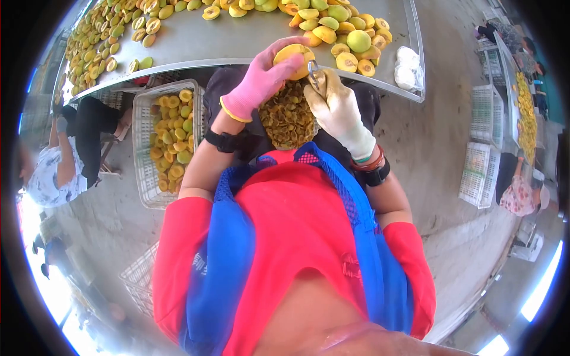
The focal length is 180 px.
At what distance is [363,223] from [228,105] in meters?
0.259

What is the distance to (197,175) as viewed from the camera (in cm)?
30.3

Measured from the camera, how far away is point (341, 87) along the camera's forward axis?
0.780ft

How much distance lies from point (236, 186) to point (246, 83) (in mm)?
181

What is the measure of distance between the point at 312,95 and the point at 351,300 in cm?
27.7

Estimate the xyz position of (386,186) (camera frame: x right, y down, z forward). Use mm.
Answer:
(177, 19, 313)

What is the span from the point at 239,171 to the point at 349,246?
0.232 metres

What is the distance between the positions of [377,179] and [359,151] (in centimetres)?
6.8

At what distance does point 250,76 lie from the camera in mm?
245

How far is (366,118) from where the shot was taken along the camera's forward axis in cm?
44.9

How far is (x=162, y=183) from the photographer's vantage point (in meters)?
0.732

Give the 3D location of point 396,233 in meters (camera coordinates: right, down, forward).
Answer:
(0.170, 0.093, 0.254)

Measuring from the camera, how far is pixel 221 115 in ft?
0.918

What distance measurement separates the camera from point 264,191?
0.896 ft

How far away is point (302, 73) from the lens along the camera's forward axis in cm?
26.5

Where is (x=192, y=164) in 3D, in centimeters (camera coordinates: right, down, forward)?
(-18.7, -2.2, 30.1)

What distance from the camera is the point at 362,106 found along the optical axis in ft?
1.455

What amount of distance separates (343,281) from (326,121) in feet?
0.717
